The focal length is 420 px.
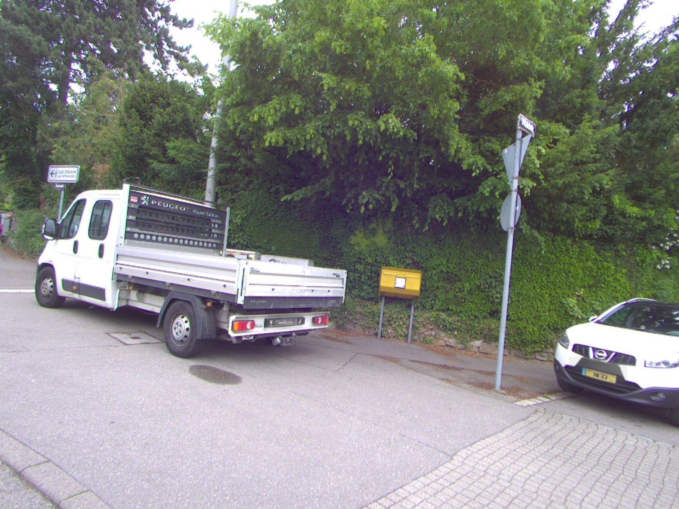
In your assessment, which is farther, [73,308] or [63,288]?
[73,308]

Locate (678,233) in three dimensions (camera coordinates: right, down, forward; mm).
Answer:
(7770, -474, 9251)

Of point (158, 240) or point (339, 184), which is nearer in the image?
point (158, 240)

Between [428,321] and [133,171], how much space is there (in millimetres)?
8513

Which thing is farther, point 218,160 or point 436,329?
point 218,160

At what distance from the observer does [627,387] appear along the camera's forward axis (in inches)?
209

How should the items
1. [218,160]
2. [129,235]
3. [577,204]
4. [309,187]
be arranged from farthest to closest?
[218,160] > [577,204] > [309,187] > [129,235]

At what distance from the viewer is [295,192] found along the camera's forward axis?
938 centimetres

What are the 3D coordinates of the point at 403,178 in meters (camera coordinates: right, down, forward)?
(1.38, -1.55, 8.92)

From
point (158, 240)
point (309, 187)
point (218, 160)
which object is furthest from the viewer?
point (218, 160)

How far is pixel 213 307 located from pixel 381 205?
15.2 ft

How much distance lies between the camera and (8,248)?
19.4 metres

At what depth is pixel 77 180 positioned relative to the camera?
12948 millimetres

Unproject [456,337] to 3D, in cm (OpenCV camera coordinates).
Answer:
(255, 173, 890)

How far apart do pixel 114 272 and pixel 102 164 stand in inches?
354

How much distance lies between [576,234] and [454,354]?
3.60 m

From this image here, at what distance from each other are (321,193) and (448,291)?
11.1ft

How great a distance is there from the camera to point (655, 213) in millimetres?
8744

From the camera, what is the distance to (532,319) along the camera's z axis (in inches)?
341

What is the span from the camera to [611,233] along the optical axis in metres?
8.71

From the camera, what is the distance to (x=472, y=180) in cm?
846

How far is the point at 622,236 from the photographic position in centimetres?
879

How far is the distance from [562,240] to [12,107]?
65.4 feet
